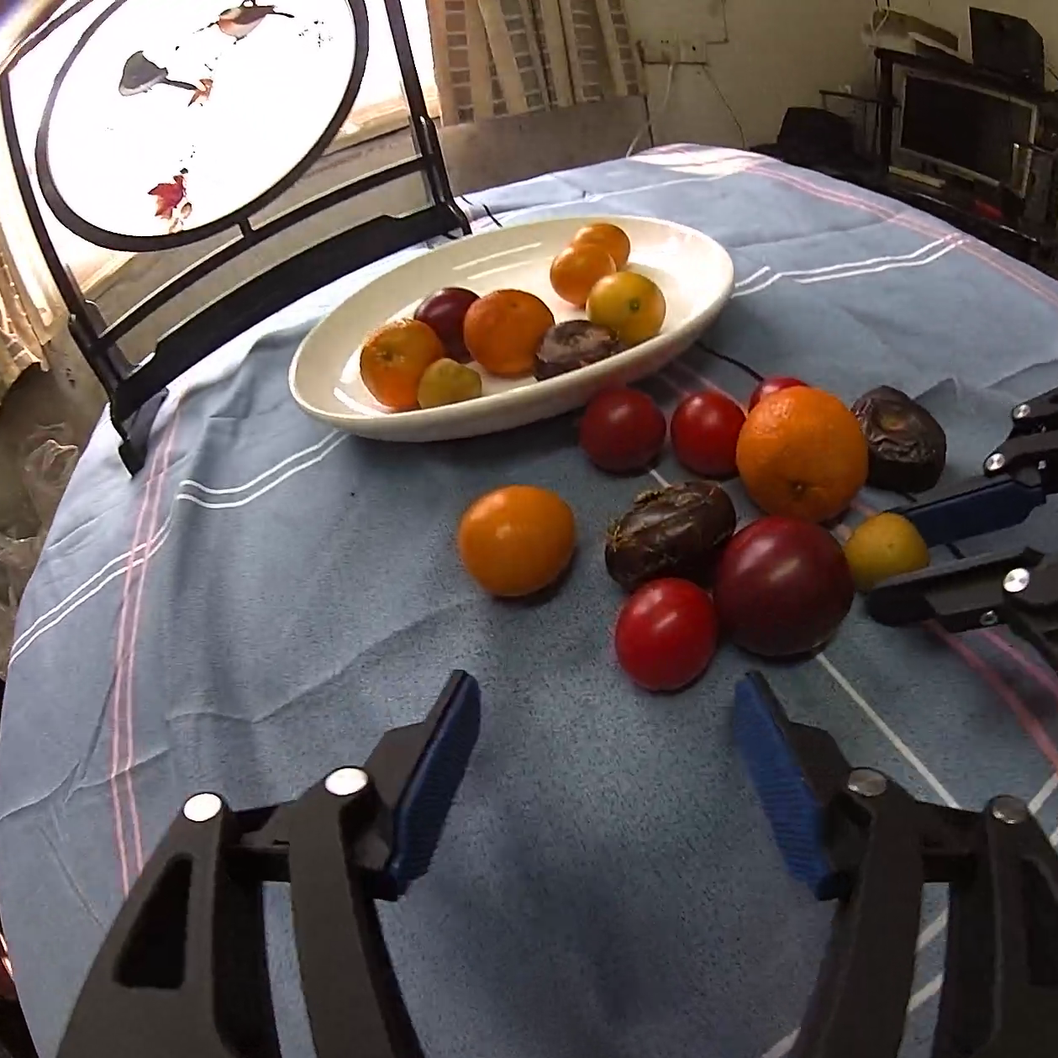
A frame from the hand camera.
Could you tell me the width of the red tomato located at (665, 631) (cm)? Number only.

2.7

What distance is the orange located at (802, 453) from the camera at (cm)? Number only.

14.8

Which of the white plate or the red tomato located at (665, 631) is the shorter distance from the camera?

red tomato

